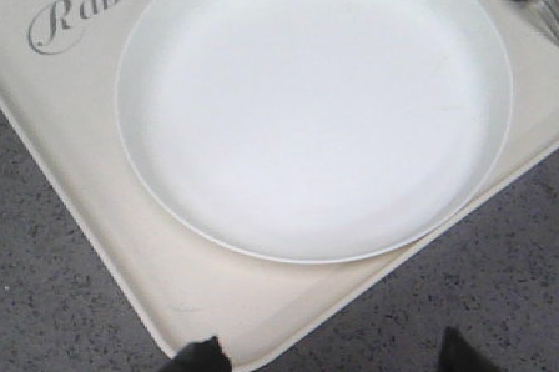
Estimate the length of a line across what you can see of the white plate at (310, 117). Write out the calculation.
True span ≈ 18.3 cm
Edge pixels: (119, 119), (509, 119)
Span in pixels = 509 − 119 = 390 px
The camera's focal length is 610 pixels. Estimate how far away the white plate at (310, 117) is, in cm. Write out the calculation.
Depth = focal length × true span / span in pixels = 610 × 18.3 / 390 = 28.6 cm
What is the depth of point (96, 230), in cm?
27.9
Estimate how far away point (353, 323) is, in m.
0.27
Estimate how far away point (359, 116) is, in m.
0.30
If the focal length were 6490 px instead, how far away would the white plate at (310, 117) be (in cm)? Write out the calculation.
Depth = focal length × true span / span in pixels = 6490 × 18.3 / 390 = 304.5 cm
